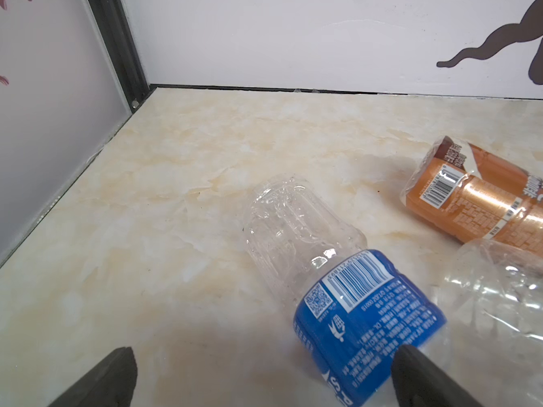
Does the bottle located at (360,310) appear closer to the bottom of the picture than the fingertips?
no

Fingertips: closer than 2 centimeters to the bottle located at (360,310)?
no

